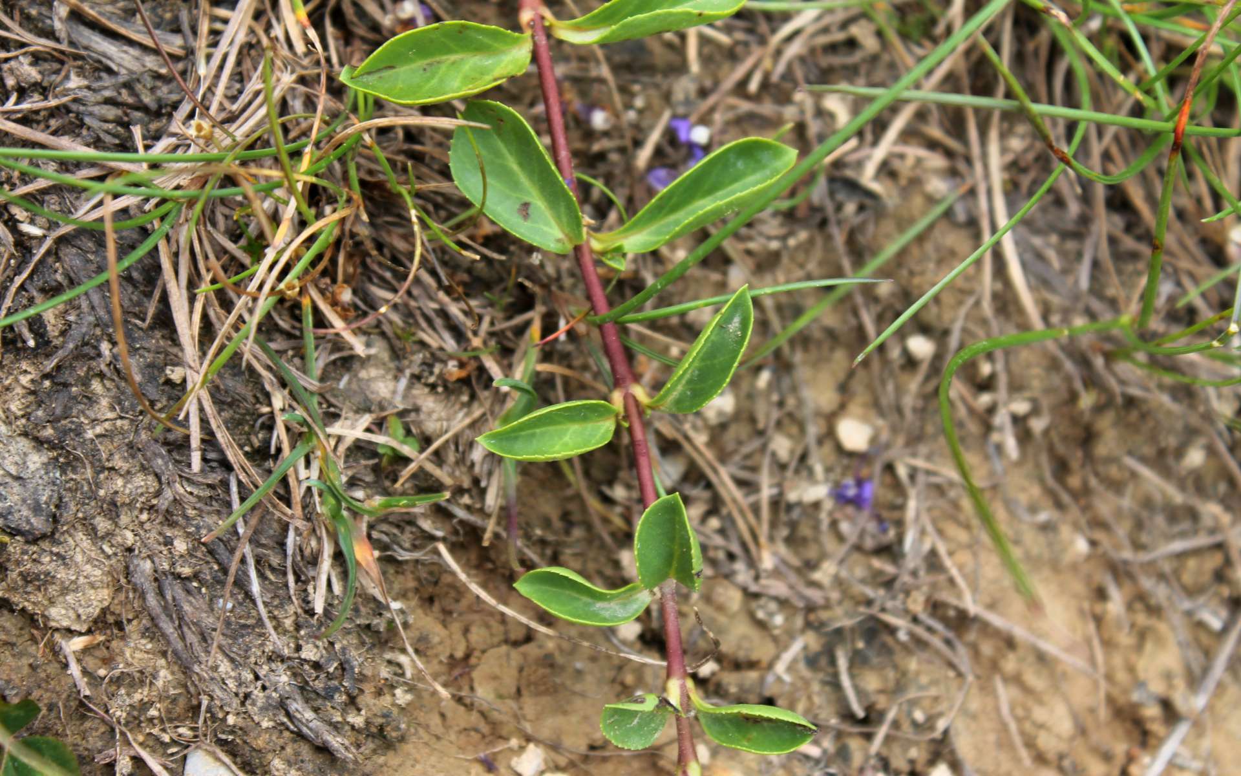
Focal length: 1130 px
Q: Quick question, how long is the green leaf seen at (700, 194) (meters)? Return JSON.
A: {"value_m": 0.029}
